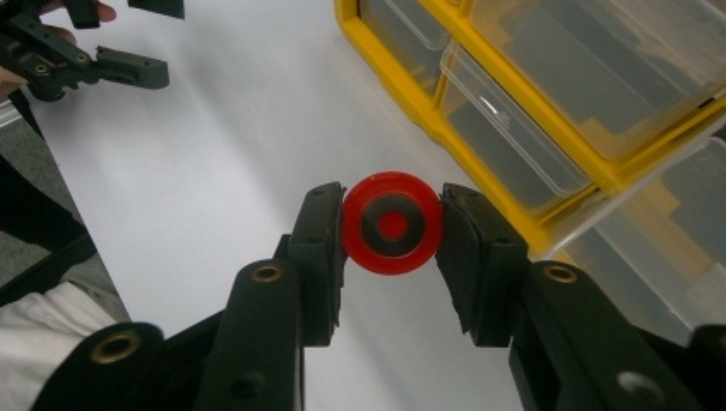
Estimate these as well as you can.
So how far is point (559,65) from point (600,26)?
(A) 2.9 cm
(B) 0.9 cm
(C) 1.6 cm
(A)
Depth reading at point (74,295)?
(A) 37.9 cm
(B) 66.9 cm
(A)
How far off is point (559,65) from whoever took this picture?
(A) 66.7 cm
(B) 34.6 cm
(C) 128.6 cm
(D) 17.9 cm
(D)
